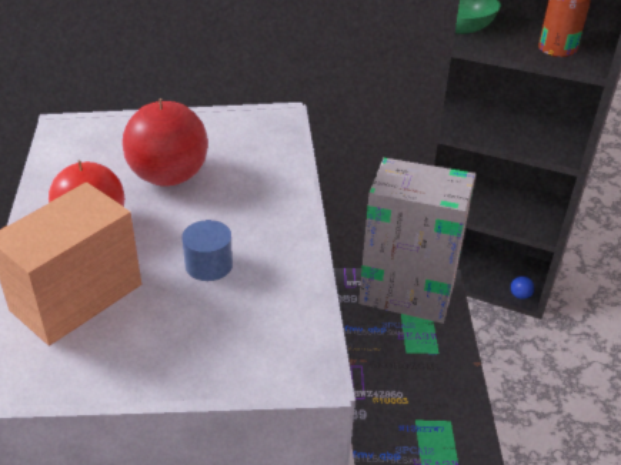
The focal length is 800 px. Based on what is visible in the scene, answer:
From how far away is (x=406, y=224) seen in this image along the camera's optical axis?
0.87 meters

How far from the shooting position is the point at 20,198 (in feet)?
2.34

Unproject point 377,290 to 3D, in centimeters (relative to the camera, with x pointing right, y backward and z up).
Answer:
(7.6, -93.8, -6.7)

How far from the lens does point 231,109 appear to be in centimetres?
83.7

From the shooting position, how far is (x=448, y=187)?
86.4cm

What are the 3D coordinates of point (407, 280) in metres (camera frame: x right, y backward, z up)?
(0.107, -0.915, -0.054)

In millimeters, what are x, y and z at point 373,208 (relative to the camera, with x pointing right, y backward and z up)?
(65, -866, 25)

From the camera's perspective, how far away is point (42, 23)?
1.09 meters

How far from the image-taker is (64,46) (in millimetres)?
1117

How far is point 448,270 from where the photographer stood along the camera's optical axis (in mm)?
889

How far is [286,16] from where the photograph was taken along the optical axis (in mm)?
1100

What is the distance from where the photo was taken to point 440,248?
0.87 m
